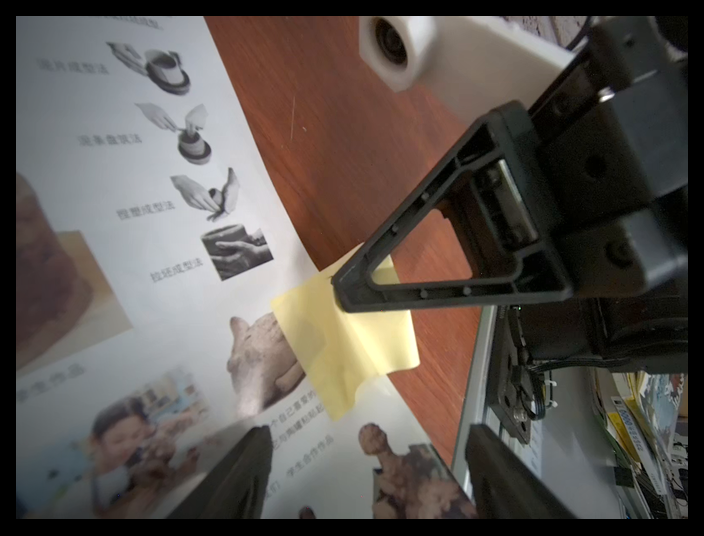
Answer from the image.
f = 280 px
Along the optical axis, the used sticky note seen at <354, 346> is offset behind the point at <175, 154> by 34 mm.
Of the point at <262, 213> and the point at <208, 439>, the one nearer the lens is the point at <208, 439>.
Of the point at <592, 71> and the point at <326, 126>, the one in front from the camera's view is the point at <592, 71>.
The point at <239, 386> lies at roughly 95 mm from the camera.
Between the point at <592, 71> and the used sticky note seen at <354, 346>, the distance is 130 mm.
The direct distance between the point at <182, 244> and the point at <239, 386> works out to 46 mm.
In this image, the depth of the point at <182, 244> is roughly 92 mm.
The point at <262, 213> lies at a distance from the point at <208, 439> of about 72 mm.
